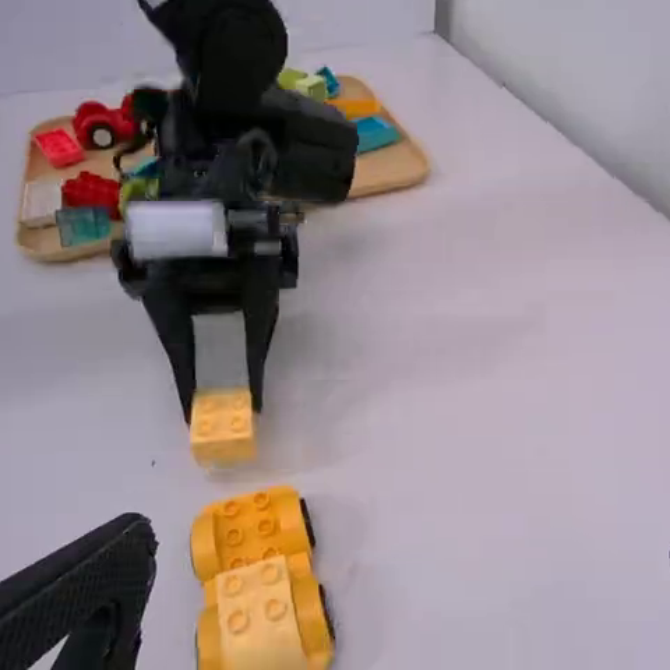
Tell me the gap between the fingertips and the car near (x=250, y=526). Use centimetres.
The fingertips are 21.5 centimeters from the car near (x=250, y=526).
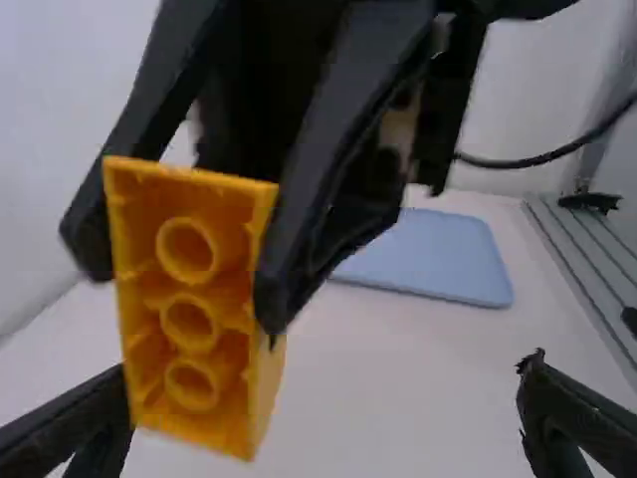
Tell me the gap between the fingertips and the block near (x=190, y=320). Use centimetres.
The fingertips are 3.6 centimeters from the block near (x=190, y=320).
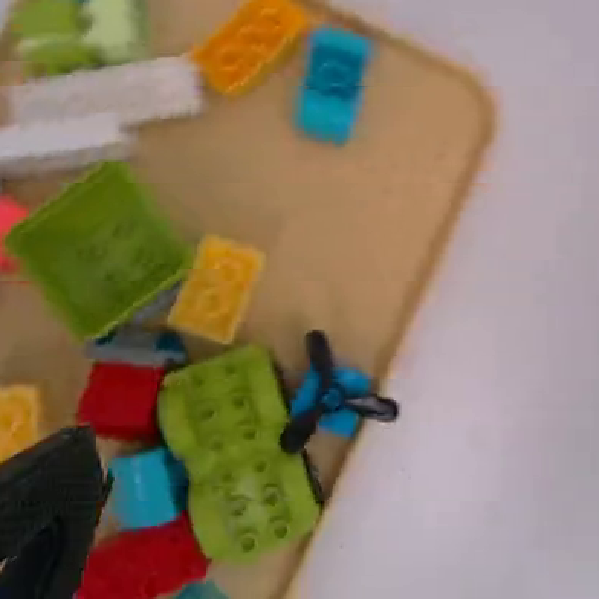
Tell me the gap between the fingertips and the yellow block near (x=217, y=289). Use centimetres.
The fingertips are 22.3 centimeters from the yellow block near (x=217, y=289).
